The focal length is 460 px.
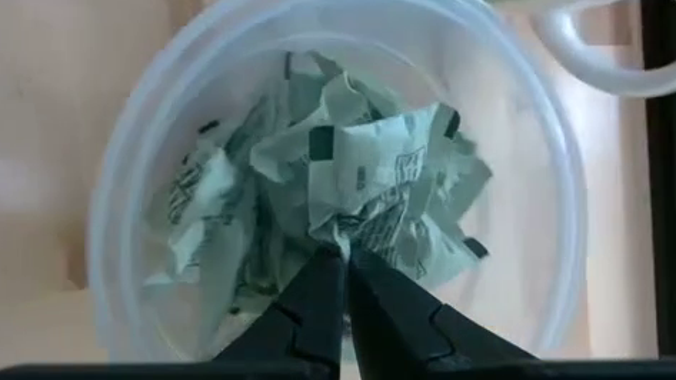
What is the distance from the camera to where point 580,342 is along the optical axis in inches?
9.51

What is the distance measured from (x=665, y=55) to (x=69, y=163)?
27.9cm

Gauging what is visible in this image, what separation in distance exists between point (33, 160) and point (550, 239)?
0.15 meters

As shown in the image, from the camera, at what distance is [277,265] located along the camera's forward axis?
10.6cm

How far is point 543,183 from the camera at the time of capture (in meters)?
0.12

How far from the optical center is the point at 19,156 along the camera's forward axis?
0.441ft

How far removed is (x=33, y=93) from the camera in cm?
13.5

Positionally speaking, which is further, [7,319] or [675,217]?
[675,217]

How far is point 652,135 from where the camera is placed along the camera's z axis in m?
0.26

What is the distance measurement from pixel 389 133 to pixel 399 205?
0.02m

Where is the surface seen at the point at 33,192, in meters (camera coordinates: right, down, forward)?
(-0.093, 0.001, 0.136)

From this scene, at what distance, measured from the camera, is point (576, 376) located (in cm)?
3.7

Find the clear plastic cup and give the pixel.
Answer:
[142,123]

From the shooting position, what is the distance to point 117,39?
5.72 inches

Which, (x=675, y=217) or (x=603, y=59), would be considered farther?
(x=675, y=217)

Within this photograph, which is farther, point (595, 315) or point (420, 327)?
point (595, 315)

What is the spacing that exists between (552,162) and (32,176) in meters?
0.14

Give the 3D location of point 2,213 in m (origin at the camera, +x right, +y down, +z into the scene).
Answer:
(-0.101, 0.007, 0.133)

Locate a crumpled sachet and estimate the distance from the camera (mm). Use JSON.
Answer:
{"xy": [365, 187], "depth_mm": 104}
